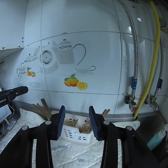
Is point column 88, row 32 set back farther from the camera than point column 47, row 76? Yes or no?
No.
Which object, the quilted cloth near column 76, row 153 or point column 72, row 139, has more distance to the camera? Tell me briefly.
Point column 72, row 139, it's more distant.
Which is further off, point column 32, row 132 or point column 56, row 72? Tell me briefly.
Farther: point column 56, row 72
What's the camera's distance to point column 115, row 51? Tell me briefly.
26.2 cm, roughly.
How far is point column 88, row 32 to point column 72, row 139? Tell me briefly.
The distance is about 45.7 cm.
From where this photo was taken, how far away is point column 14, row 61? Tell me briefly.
Its depth is about 33.9 cm.
